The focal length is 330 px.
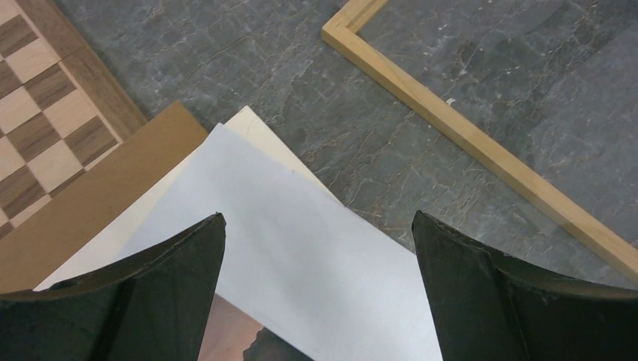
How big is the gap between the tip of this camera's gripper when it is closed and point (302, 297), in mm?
109

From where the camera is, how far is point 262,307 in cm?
23.2

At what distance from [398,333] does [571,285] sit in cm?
18.6

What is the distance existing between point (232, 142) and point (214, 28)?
12.8cm

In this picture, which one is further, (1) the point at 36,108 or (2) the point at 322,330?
(1) the point at 36,108

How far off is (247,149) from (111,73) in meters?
0.154

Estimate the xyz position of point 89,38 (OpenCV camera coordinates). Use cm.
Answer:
(-21.5, -13.1, 29.5)

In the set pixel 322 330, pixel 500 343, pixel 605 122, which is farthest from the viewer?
pixel 605 122

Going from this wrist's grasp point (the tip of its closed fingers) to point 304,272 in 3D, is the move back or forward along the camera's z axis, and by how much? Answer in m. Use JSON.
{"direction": "forward", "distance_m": 0.089}

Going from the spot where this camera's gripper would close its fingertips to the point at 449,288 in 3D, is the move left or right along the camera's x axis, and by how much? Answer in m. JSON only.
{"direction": "right", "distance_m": 0.044}

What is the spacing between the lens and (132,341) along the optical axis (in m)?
0.076

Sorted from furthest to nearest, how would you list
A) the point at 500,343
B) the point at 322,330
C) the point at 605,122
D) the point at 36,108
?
the point at 605,122
the point at 36,108
the point at 322,330
the point at 500,343

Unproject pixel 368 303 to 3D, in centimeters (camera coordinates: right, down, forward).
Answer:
(3.2, 8.9, 23.8)

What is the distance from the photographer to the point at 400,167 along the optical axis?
0.276 meters

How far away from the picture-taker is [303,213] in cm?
24.5

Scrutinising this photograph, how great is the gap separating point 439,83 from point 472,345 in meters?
0.251

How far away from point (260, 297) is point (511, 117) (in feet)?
0.854

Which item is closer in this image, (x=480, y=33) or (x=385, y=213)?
(x=385, y=213)

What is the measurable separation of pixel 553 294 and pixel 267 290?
0.200 meters

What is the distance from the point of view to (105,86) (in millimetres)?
258

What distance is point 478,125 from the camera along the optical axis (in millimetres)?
286

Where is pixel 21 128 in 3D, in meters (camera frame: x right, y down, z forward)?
(-0.233, -0.041, 0.249)

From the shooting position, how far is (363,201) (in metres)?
0.269

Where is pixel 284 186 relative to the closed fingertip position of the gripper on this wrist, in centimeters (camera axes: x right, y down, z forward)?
(-2.8, -1.5, 9.8)

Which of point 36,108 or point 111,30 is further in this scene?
point 111,30

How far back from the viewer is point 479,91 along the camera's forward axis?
11.56 inches

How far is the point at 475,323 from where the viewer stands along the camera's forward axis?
0.092 meters
